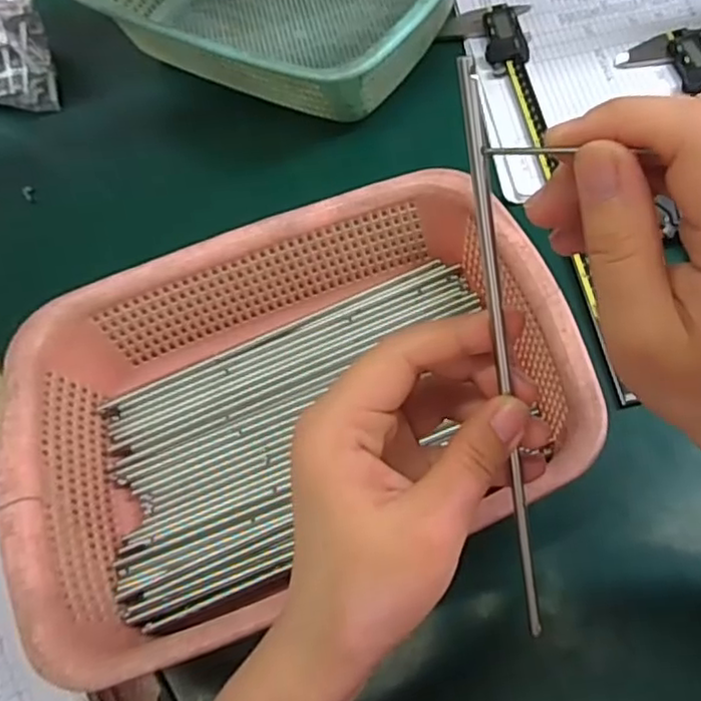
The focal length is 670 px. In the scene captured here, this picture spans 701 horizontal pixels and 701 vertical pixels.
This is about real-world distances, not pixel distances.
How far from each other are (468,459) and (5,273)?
0.477m

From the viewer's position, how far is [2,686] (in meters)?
0.375

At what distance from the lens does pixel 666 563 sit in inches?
13.67

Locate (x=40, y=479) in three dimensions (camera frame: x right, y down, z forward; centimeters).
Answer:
(-15.3, 6.6, 39.2)

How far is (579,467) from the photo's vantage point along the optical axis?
31.3 centimetres

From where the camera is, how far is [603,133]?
160mm

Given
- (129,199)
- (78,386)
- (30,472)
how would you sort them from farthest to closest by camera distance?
(129,199) → (78,386) → (30,472)

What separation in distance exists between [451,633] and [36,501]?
224mm

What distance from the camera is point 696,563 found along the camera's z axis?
341 millimetres

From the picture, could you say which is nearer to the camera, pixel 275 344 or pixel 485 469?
pixel 485 469

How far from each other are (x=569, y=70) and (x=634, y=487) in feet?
1.142

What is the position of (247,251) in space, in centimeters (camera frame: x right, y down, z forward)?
(-5.8, -6.2, 43.2)

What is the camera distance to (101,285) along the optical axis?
434mm

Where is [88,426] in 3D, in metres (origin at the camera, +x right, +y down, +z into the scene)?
(-0.149, 0.044, 0.445)

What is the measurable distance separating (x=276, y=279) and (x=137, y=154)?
29.7 centimetres

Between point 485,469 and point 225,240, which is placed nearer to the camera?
point 485,469

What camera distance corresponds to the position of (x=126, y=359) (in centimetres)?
46.7

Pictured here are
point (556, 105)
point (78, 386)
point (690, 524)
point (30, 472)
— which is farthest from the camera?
point (556, 105)

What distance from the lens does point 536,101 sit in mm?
509

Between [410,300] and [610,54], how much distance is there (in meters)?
0.283

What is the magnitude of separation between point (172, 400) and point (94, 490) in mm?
66

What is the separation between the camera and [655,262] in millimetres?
163

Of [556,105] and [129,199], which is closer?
[556,105]
